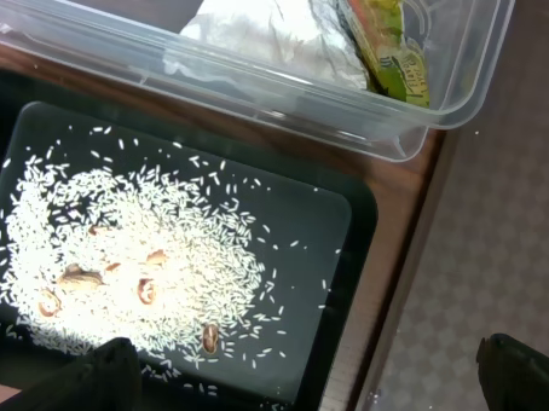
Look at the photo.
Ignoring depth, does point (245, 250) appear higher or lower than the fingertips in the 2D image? higher
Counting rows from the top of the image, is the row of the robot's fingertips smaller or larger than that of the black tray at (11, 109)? larger
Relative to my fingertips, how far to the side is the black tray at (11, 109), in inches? left: 8 inches
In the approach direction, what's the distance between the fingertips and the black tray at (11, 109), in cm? 21 centimeters
